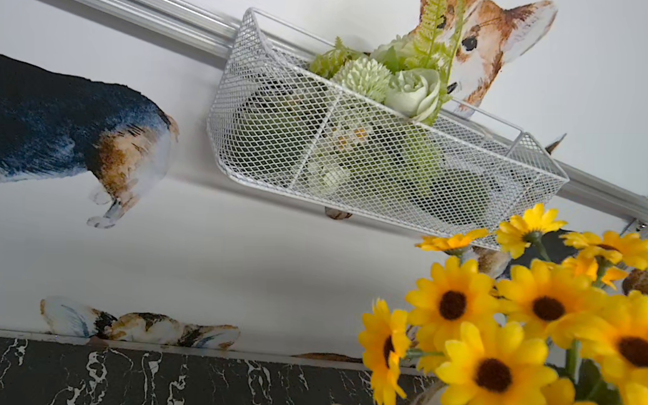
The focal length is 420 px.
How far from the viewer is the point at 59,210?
44.2 cm

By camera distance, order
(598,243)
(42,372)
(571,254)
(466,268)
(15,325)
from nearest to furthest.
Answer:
(466,268) → (598,243) → (571,254) → (42,372) → (15,325)

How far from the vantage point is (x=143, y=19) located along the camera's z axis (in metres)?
0.353

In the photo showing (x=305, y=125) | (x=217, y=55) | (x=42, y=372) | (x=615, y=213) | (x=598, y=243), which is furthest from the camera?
(x=615, y=213)

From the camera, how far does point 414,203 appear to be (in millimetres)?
474

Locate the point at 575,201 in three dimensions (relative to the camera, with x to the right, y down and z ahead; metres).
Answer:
(0.410, -0.002, 0.788)

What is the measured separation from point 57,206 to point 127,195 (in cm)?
7.9

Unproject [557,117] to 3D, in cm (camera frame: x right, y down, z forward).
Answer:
(32.5, -11.5, 66.9)

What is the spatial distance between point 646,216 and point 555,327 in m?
0.790

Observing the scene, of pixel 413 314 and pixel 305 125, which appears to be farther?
pixel 305 125

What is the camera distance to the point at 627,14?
612 millimetres

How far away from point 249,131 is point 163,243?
0.793 feet

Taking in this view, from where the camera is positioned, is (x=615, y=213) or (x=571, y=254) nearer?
(x=571, y=254)

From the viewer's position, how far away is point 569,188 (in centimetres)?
73.7

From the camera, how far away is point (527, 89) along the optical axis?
0.621 metres

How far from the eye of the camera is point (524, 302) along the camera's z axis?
7.78 inches

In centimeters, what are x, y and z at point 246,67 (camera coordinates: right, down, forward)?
(-7.1, -11.2, 36.3)

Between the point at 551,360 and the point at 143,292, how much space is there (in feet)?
1.656

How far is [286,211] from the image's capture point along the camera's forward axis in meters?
0.573

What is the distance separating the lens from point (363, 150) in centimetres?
40.4

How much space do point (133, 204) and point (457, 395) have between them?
424 millimetres

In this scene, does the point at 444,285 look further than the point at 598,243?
No

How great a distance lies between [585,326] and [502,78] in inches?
19.15
